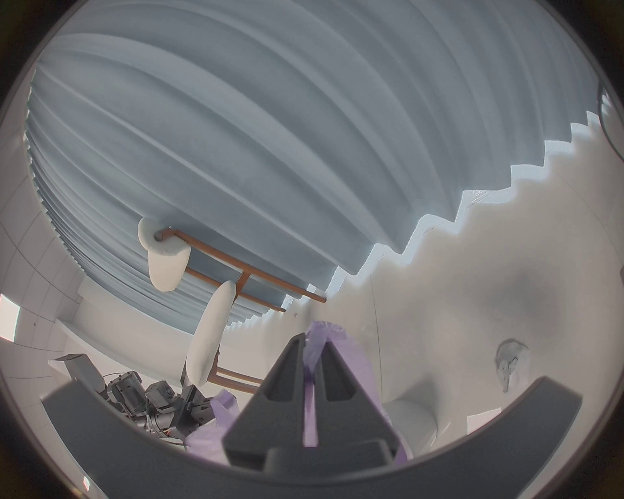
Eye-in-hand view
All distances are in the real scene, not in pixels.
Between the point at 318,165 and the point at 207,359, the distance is 55.7 cm.
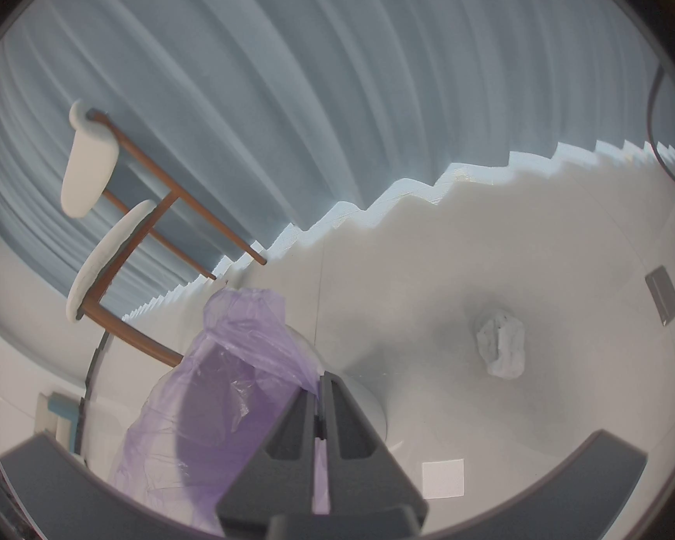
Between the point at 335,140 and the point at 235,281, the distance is 64.4 cm.
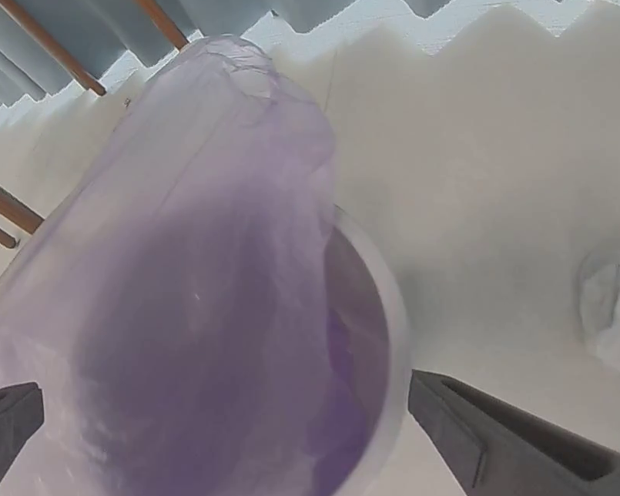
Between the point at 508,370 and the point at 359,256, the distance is 26.6 cm.
